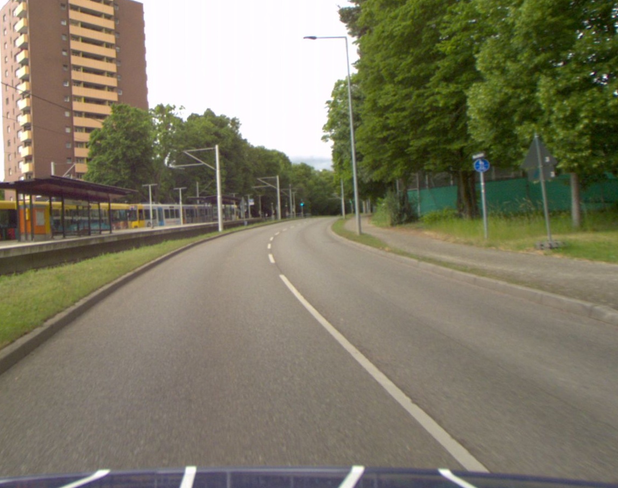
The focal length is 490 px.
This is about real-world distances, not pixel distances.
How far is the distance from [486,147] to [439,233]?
372 centimetres

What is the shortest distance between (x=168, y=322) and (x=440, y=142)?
69.1 ft

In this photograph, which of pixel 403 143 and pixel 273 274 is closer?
pixel 273 274

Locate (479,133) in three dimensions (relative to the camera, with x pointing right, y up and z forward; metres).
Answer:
(5.40, 3.77, 18.48)

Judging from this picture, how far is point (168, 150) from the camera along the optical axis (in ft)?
223

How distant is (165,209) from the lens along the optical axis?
54.5 m

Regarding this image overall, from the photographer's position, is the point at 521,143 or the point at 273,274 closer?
the point at 273,274

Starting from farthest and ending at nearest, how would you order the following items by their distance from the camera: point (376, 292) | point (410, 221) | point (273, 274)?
point (410, 221) → point (273, 274) → point (376, 292)

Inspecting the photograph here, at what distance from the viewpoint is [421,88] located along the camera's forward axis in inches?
931

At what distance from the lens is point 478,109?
17.5 m

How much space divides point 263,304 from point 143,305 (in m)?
2.26

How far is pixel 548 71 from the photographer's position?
16.5m

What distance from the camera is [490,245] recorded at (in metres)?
16.6

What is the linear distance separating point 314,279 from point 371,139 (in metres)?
15.8

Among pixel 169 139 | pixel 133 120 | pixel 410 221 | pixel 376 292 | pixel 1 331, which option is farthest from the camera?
pixel 169 139

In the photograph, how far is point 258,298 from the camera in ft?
30.1

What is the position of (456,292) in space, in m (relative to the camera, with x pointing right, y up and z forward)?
(2.54, -0.88, 10.23)

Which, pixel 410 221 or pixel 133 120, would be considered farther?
pixel 133 120

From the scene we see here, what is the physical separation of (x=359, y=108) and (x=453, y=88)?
9108 mm

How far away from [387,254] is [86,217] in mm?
20880

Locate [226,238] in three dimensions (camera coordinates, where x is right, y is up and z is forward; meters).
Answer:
(-4.95, 0.34, 28.02)

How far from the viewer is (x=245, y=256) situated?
1718 cm

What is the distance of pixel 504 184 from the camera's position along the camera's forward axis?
2929 cm
